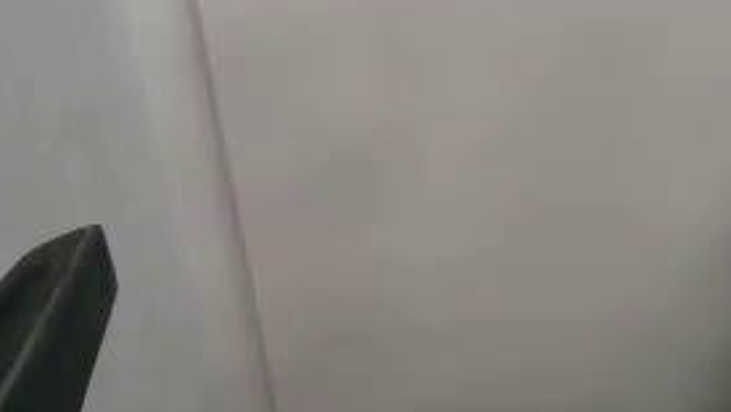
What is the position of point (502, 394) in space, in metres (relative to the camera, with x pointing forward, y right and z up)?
(0.633, 0.102, -0.142)

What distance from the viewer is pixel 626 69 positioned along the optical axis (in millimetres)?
455

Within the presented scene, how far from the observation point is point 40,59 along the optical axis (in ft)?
1.070

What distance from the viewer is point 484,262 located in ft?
1.793

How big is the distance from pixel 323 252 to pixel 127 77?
163 mm

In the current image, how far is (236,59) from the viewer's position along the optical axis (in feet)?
1.459

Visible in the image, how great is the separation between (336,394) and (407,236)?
0.536 feet

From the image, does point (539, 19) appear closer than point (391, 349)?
Yes

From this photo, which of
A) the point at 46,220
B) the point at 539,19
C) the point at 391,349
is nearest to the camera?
the point at 46,220

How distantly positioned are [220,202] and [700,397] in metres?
0.394

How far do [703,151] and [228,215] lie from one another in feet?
0.913

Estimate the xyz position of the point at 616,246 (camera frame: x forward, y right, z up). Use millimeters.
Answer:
(539, 157, -26)

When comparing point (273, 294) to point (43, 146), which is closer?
point (43, 146)

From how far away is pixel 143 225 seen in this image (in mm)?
454

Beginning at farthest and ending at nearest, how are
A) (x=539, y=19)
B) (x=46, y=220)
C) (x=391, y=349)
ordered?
1. (x=391, y=349)
2. (x=539, y=19)
3. (x=46, y=220)

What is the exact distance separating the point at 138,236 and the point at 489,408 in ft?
1.064

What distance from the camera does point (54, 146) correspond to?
0.334 metres

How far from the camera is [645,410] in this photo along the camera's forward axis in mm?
651

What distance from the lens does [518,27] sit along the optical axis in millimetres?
439

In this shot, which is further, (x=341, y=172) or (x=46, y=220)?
(x=341, y=172)

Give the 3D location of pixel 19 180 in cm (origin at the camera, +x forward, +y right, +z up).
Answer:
(29.7, -11.9, 0.8)

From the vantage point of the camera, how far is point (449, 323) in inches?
22.96

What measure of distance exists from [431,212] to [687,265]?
175 mm
